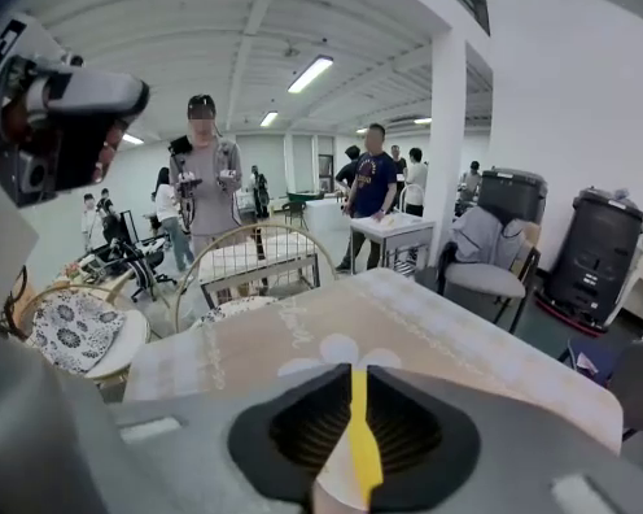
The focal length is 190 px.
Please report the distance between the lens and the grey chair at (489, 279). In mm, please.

777

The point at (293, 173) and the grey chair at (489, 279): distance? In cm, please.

568.0

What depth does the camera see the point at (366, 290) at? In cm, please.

44.5

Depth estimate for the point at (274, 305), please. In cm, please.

41.6

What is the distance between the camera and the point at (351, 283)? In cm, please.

47.2

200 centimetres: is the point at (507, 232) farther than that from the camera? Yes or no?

no

